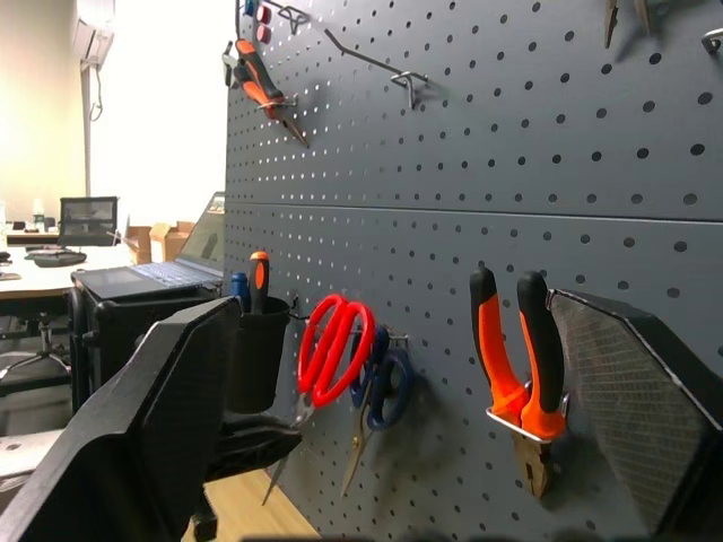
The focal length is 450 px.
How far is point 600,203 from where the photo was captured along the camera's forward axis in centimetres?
24.1

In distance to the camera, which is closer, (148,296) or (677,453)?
(677,453)

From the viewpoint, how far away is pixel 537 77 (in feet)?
0.868

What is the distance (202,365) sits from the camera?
8.2 cm

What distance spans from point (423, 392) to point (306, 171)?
0.269 meters

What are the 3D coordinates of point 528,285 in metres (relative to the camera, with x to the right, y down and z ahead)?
(0.080, 0.007, 0.207)

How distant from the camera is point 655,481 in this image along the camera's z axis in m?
0.070

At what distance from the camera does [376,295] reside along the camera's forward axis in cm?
40.0

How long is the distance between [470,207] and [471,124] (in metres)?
0.056

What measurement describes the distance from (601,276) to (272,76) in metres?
0.453

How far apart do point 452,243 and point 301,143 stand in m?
0.248

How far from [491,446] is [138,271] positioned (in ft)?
3.005

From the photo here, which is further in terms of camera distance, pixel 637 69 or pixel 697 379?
pixel 637 69

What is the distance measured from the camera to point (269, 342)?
0.463 meters

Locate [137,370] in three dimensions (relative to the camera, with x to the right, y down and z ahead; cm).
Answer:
(-3.5, 1.6, 7.0)

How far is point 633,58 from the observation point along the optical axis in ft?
0.732

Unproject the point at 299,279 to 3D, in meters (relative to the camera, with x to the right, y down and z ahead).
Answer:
(-0.065, 0.010, 0.517)

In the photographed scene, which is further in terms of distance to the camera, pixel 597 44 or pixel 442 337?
pixel 442 337

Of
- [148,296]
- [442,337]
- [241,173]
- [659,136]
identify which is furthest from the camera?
[148,296]

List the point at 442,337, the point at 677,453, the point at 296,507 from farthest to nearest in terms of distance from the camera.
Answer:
the point at 296,507 → the point at 442,337 → the point at 677,453

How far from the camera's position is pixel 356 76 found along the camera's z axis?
15.89 inches

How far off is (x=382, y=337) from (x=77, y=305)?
0.751m

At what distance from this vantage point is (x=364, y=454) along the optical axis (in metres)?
0.428
